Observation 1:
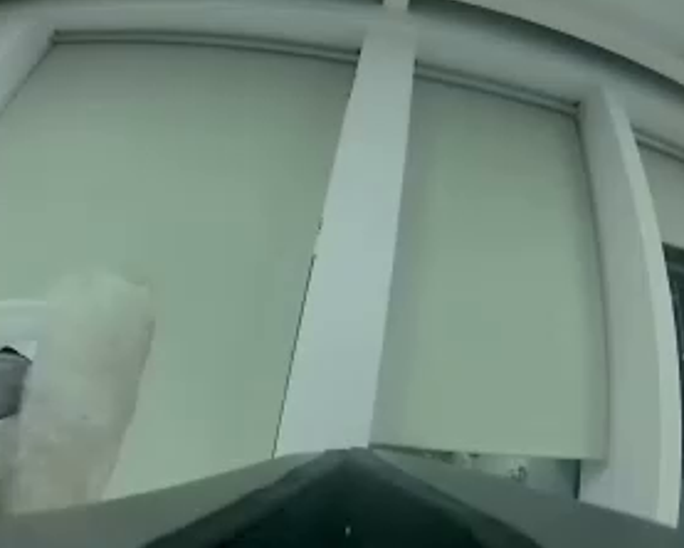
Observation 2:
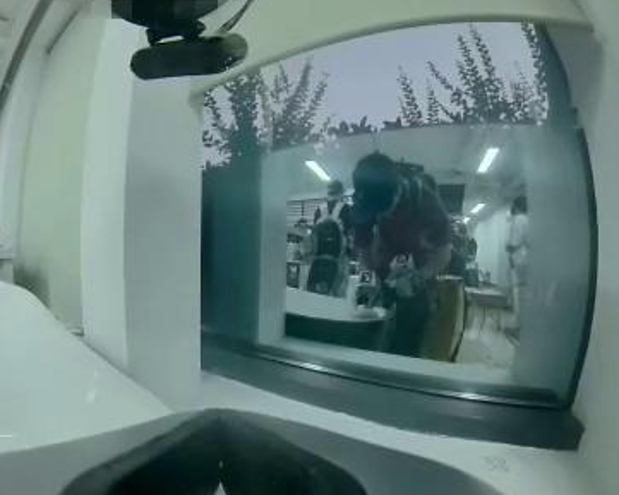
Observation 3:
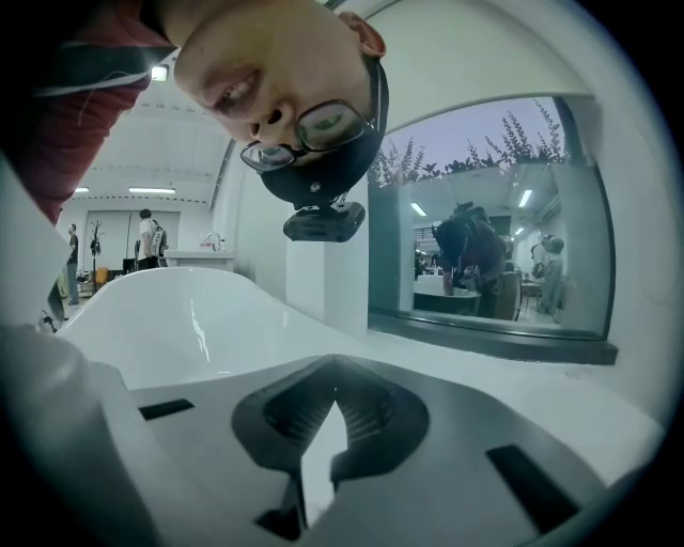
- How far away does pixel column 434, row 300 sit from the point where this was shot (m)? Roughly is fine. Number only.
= 0.6
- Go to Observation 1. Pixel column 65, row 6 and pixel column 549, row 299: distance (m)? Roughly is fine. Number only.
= 2.4
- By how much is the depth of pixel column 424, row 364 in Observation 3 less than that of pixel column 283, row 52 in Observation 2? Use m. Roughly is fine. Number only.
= 0.1
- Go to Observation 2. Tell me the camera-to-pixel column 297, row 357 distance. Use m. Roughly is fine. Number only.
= 0.7
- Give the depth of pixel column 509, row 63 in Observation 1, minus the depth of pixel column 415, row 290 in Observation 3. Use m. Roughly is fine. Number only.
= 0.6
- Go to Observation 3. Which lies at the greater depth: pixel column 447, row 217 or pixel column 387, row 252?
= pixel column 387, row 252
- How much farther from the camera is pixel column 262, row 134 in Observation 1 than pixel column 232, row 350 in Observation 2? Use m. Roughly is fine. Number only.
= 0.6
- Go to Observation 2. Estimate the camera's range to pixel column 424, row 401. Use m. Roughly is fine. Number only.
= 0.5
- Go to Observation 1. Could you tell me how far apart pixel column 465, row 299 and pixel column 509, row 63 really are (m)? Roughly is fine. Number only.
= 1.0
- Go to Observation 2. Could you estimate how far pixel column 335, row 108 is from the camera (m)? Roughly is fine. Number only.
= 0.7
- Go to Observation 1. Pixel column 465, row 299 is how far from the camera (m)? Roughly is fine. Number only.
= 1.1
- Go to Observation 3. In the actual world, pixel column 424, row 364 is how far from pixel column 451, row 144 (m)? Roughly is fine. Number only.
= 0.8
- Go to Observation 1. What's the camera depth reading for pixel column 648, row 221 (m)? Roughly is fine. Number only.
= 1.0
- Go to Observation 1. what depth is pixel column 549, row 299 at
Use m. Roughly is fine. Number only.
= 1.1
